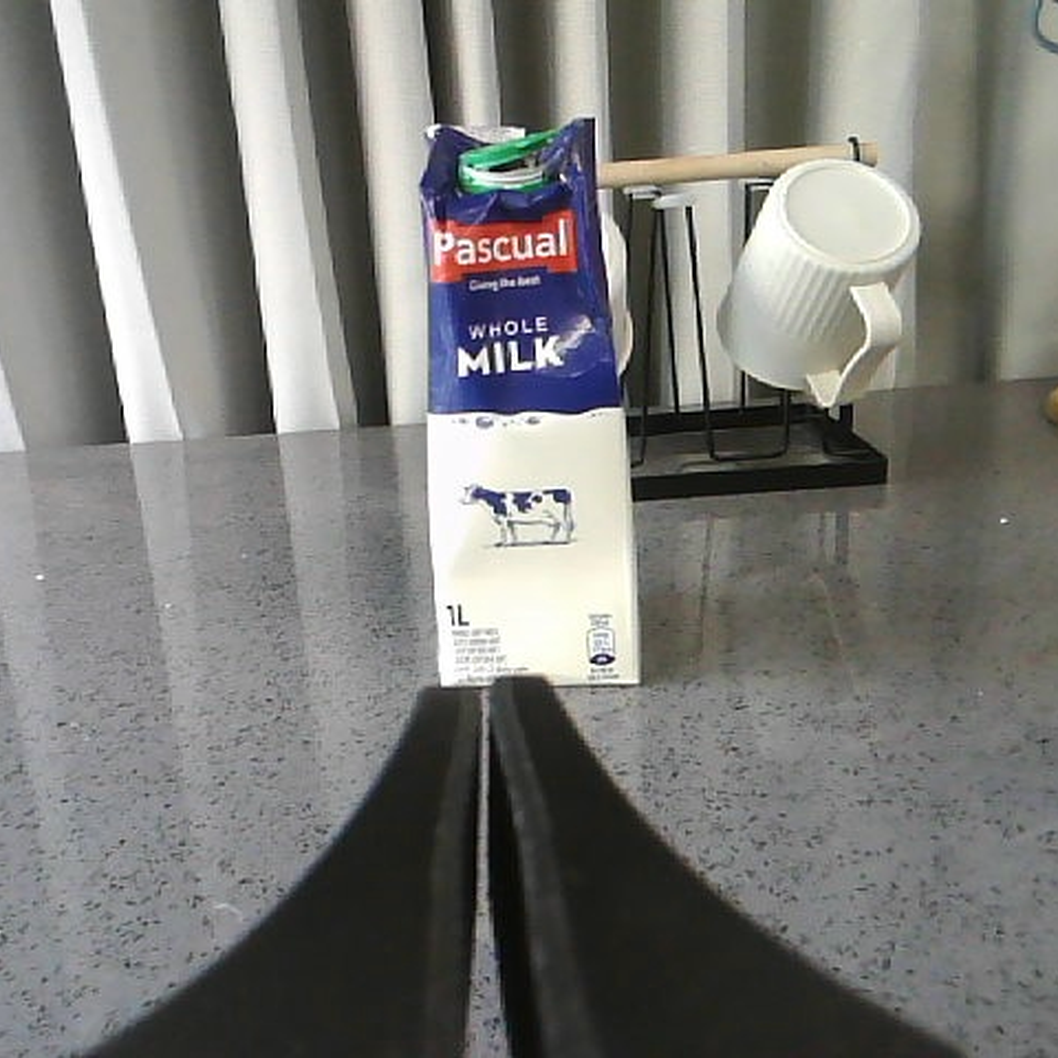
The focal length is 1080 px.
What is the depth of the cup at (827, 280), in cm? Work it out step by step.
Actual size: about 11.8 cm
Edge pixels: (781, 387), (875, 170)
Size in the image = sqrt((875 - 781)^2 + (387 - 170)^2) = 236 px
Distance from the camera = focal length * actual size / size in the image = 1080 * 11.8 / 236 = 54.0 cm
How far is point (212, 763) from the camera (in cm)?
37.0
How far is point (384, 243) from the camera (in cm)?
74.8
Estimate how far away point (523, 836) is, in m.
0.083
